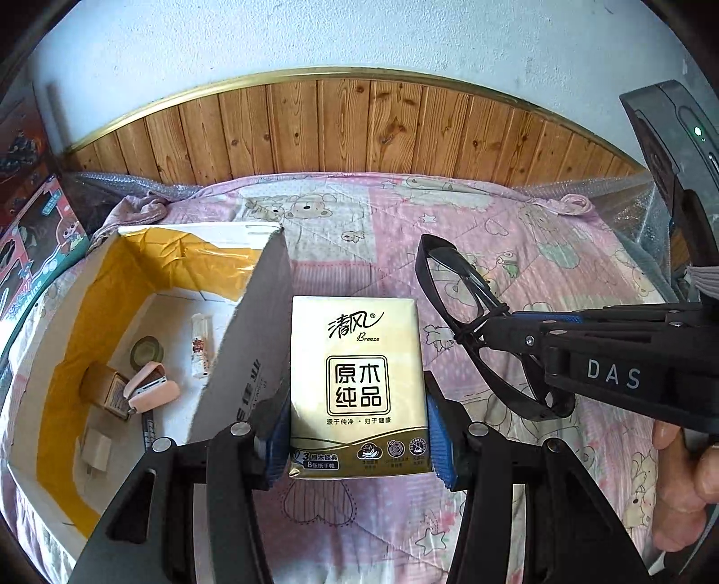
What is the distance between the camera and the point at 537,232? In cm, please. about 44.7 cm
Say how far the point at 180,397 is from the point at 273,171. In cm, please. about 44.5 cm
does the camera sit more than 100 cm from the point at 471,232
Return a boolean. false
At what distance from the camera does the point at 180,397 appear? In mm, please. about 231 mm
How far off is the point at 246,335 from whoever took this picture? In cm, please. about 16.7 cm
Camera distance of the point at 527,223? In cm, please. about 46.2 cm
